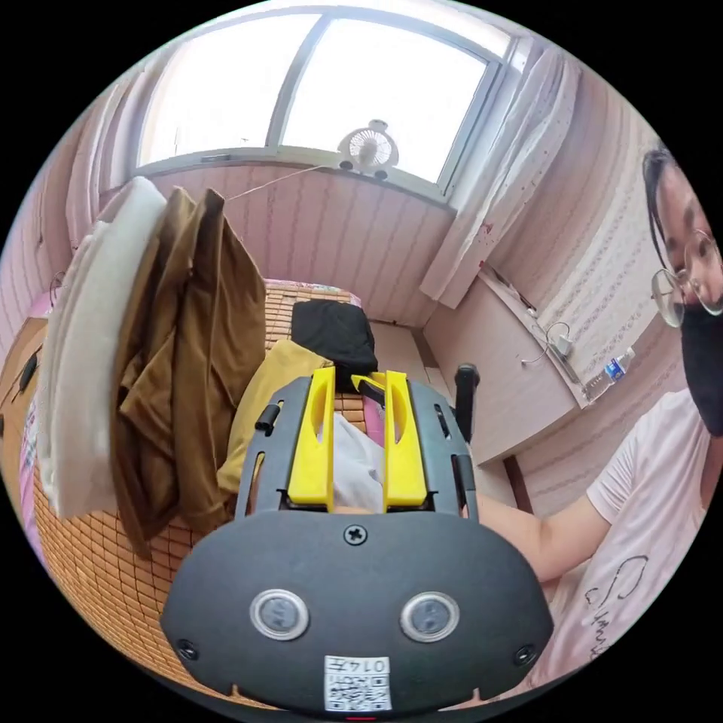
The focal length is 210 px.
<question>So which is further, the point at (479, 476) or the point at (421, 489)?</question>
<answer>The point at (479, 476)</answer>
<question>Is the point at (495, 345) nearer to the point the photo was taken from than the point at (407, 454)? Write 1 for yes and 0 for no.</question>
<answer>0</answer>
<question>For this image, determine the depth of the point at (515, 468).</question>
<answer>109.6 cm</answer>
